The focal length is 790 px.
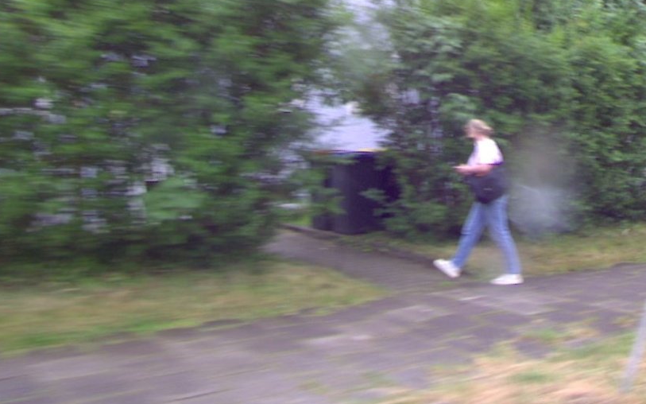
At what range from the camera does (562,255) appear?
28.8 ft

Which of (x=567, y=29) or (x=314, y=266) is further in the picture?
(x=567, y=29)

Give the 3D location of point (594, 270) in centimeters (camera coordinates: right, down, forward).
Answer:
(289, 72, 816)

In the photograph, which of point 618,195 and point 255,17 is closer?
point 255,17

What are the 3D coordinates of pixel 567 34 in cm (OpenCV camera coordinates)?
(303, -199, 938)

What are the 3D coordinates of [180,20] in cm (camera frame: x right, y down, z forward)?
(-120, -150, 689)

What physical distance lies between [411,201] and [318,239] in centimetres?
146

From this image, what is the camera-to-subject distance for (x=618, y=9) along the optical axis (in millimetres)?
10165

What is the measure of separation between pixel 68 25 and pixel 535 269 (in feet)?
16.5

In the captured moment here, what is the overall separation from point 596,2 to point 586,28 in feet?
1.21

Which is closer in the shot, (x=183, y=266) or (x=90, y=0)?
(x=90, y=0)

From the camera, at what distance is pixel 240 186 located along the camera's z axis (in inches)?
301

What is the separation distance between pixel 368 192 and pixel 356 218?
57cm

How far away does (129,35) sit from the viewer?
21.3ft

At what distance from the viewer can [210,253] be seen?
7.91 m

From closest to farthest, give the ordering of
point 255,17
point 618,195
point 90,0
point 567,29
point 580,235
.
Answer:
point 90,0 < point 255,17 < point 567,29 < point 580,235 < point 618,195

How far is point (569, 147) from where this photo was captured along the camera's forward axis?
9.67 meters

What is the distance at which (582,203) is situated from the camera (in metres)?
9.83

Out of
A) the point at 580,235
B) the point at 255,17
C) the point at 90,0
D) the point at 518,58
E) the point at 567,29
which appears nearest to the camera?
the point at 90,0

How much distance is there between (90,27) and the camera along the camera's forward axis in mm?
6001

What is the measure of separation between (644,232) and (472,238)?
143 inches

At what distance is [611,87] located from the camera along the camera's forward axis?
31.7ft

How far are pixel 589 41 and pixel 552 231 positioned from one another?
2.44m
